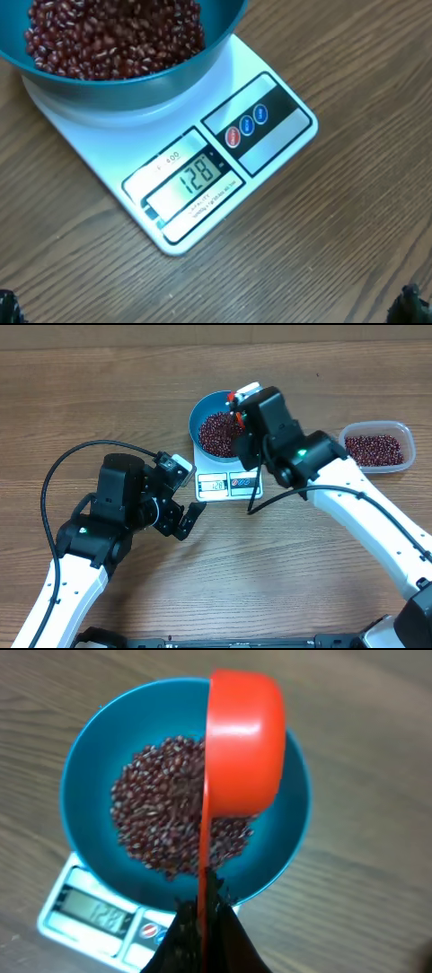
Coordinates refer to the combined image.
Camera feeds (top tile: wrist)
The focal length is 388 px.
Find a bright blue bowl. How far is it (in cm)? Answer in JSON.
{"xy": [227, 33], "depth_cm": 20.7}
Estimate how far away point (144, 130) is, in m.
0.27
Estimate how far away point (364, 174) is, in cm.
29.7
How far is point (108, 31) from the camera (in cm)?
25.5
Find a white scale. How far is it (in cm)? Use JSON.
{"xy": [115, 140], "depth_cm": 26.8}
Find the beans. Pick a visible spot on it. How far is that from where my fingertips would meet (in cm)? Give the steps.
Where the fingertips would meet: at (208, 313), depth ≈ 9.5 cm
Beans: at (115, 22), depth ≈ 25.8 cm
Ahead = object depth − fingertip depth = 25.8 − 9.5 = 16.3 cm
Right of the fingertips ≈ -6.4 cm
Down from the fingertips ≈ -13.8 cm
Total distance = √(ahead² + right² + down²) = √(16.3² + (-6.4)² + (-13.8)²) = 22.3 cm
